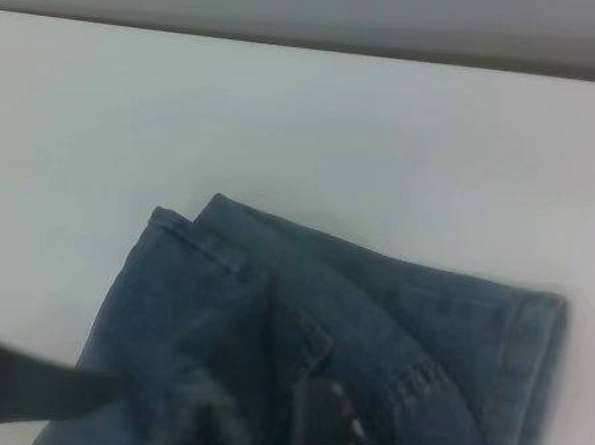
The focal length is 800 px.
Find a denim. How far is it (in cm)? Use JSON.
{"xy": [237, 303], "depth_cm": 45.0}
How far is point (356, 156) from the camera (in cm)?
47.1
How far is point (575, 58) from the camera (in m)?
0.478
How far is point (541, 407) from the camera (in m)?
0.367
